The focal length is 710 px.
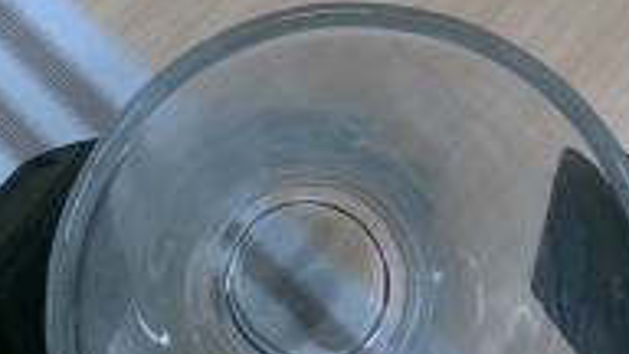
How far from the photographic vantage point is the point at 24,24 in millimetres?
225

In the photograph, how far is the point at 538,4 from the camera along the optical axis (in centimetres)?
23.0

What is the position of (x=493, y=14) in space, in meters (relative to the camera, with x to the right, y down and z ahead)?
(0.056, -0.052, 0.229)

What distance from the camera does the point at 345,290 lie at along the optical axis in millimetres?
188

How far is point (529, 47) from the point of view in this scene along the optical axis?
0.228 m

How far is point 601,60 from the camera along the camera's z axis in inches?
8.97

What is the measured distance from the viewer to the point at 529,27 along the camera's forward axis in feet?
0.750

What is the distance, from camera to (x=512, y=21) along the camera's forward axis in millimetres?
229

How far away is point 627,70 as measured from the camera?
0.746ft

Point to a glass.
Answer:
(358, 280)
